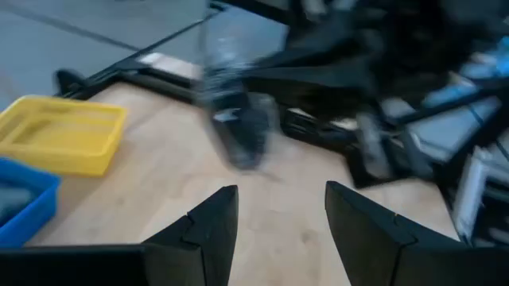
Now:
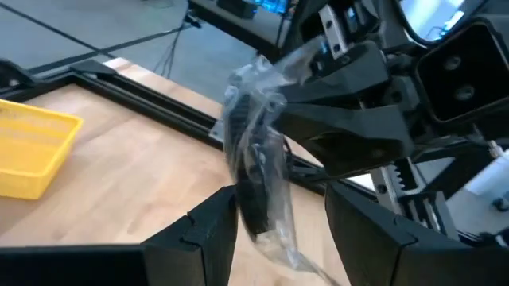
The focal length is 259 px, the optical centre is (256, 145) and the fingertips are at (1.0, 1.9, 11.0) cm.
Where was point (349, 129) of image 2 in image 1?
[319, 83]
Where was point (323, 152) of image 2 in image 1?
[309, 107]
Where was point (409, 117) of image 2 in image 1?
[378, 64]
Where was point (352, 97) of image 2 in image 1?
[323, 54]
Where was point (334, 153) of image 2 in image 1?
[318, 106]
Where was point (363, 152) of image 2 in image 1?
[337, 101]
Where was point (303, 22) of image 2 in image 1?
out of view
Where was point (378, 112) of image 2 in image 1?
[344, 64]
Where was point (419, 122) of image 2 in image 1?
[388, 68]
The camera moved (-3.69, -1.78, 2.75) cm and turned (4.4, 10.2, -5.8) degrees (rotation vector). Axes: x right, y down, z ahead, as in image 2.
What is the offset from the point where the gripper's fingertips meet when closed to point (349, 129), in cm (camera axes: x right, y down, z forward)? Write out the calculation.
Match in image 1: (319, 83)
Lens distortion: small
Corrected for the turn = (319, 83) rotated by (-4.4, -10.2, 5.8) degrees = (276, 109)
Disparity in x = 276 - 349 = -73 px
Pixels from centre = 276 - 256 = 20 px
Depth = (focal length * move right - pixels from centre * move ahead) / disparity = (259 * (-3.69) - 20 * 2.75) / (-73) = (-955.71 - 55) / (-73) = -1010.71 / (-73) = 13.8 cm
Right of the camera = (x - centre x) * depth / focal length = (349 - 256) * 13.8 / 259 = 5.0 cm
Down from the camera = (y - centre y) * depth / focal length = (129 - 145) * 13.8 / 259 = -0.9 cm
Offset = (right, down, depth) - fingertips = (5.0, -0.9, 13.8) - (1.0, 1.9, 11.0) = (4.0, -2.8, 2.8) cm
Between the fingers? no
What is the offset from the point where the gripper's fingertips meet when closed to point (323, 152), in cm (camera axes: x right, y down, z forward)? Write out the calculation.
Match in image 1: (309, 107)
Lens distortion: small
Corrected for the turn = (309, 107) rotated by (-4.4, -10.2, 5.8) degrees = (264, 131)
Disparity in x = 264 - 323 = -59 px
Pixels from centre = 264 - 256 = 8 px
Depth = (focal length * move right - pixels from centre * move ahead) / disparity = (259 * (-3.69) - 8 * 2.75) / (-59) = (-955.71 - 22) / (-59) = -977.71 / (-59) = 16.6 cm
Right of the camera = (x - centre x) * depth / focal length = (323 - 256) * 16.6 / 259 = 4.3 cm
Down from the camera = (y - centre y) * depth / focal length = (152 - 145) * 16.6 / 259 = 0.4 cm
Offset = (right, down, depth) - fingertips = (4.3, 0.4, 16.6) - (1.0, 1.9, 11.0) = (3.3, -1.5, 5.6) cm
Between the fingers? no
